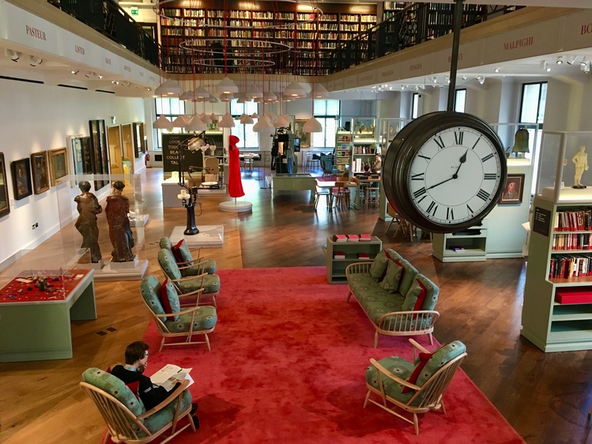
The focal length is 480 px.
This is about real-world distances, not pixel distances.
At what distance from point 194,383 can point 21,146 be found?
7.52 metres

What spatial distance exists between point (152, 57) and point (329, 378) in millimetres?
13860

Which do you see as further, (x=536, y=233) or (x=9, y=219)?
(x=9, y=219)

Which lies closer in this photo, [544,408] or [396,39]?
[544,408]

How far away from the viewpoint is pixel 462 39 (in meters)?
7.94

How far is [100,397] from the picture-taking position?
4117 mm

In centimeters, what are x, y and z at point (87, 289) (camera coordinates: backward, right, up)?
(-714, -309, -100)

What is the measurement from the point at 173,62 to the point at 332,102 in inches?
406

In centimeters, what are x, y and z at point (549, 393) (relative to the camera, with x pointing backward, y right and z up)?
(-539, 284, -192)

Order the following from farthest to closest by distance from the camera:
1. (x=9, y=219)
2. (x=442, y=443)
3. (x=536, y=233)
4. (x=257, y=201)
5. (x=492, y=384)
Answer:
(x=257, y=201), (x=9, y=219), (x=536, y=233), (x=492, y=384), (x=442, y=443)

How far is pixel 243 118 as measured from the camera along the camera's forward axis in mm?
13234

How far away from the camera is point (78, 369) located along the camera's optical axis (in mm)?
5855

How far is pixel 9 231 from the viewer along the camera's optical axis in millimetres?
9469

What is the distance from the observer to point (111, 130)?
754 inches

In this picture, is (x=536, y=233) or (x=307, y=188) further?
(x=307, y=188)

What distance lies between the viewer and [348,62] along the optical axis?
16.9m

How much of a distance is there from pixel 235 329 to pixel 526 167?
6.83 m

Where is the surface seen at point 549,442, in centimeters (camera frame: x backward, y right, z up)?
(-460, 242, -210)

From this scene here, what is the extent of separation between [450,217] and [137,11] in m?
22.3

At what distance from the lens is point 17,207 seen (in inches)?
391

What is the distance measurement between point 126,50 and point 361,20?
37.4 feet

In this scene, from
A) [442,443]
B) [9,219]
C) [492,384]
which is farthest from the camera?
[9,219]

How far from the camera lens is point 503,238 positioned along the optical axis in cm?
1025
